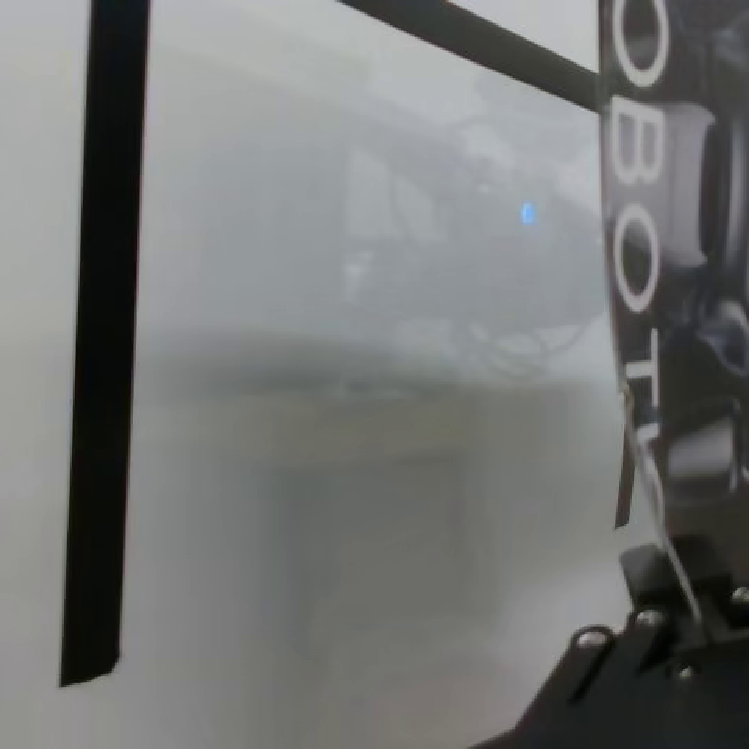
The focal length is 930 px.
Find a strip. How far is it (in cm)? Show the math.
Pixel: (119, 22)
Opposite edges: (77, 341), (133, 343)
Span in the image = sqrt((133 - 77)**2 + (343 - 341)**2) = 56 px
Actual span ~ 1.3 cm
Depth = focal length * actual span / span in the image = 930 * 1.3 / 56 = 21.6 cm
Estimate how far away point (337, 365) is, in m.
0.287
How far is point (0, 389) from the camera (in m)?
0.214
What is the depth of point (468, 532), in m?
0.348
